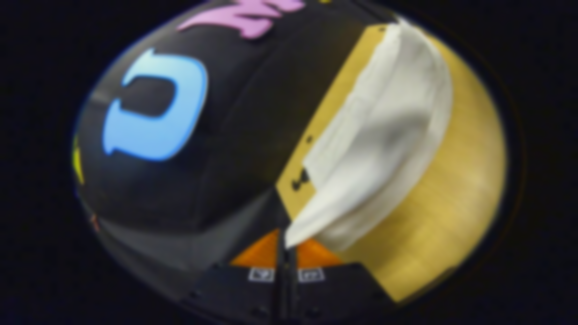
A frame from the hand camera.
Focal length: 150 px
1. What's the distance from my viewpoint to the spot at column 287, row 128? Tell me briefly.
Roughly 17.5 inches from the viewpoint.
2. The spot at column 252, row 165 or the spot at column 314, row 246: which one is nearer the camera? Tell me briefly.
The spot at column 314, row 246.
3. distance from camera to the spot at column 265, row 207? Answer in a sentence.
The spot at column 265, row 207 sits about 21.3 inches away.
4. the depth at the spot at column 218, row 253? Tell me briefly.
Depth: 15.7 inches.
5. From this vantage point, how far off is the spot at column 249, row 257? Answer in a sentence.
The camera is 3.1 inches from the spot at column 249, row 257.
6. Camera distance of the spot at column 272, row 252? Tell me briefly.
Maybe 3.5 inches.
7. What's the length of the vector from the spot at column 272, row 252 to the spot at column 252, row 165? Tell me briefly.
About 14.9 inches.
